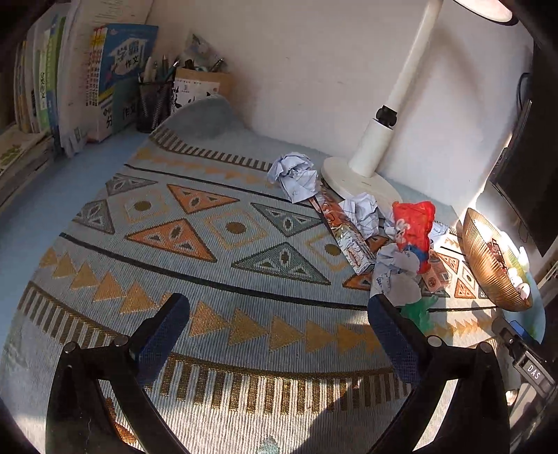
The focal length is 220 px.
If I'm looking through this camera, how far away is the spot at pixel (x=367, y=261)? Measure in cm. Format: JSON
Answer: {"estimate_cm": 18.4}
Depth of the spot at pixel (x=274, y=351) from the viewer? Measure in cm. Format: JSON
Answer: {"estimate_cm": 12.7}
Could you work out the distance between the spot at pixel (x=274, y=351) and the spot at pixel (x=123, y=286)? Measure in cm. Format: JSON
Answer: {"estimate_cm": 11.7}
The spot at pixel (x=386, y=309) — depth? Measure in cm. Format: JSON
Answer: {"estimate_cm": 8.5}
